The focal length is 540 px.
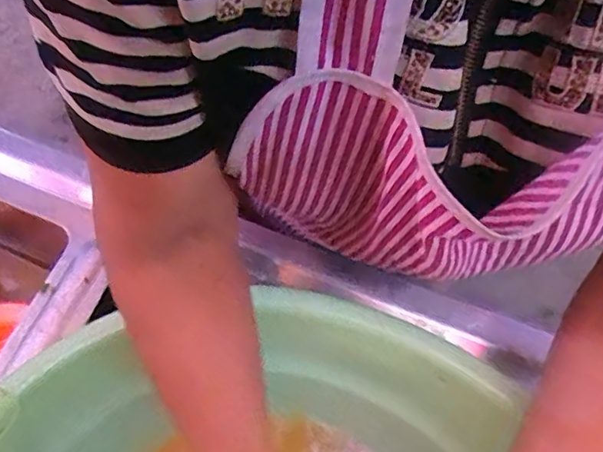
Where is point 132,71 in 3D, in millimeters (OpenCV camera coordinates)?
(-61, -56, 186)

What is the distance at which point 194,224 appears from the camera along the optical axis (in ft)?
0.894

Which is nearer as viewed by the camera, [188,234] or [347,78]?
[347,78]

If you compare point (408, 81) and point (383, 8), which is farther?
point (408, 81)

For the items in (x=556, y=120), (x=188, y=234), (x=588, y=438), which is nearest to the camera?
(x=556, y=120)

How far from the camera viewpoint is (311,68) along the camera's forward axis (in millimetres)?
194

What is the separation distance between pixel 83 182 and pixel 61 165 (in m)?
0.031

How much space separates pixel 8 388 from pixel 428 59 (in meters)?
0.349

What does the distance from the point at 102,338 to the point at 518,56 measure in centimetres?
32.6

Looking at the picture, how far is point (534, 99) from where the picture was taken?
0.711 feet

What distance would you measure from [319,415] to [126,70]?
41.1cm

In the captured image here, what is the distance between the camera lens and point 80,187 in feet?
1.529

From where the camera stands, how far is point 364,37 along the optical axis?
0.180 meters

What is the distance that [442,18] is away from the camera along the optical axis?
17.9 cm

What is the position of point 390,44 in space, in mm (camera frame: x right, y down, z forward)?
(29, -60, 180)

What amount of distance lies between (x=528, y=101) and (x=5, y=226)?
68.9cm

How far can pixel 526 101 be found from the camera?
220 millimetres

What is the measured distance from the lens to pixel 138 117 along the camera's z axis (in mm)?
206

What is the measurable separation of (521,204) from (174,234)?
159mm

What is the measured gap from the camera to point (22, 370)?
14.65 inches

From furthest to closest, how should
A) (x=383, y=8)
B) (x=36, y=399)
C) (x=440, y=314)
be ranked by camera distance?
1. (x=440, y=314)
2. (x=36, y=399)
3. (x=383, y=8)

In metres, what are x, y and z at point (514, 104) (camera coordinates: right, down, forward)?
(0.084, -0.049, 0.225)

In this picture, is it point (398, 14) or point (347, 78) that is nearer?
point (398, 14)
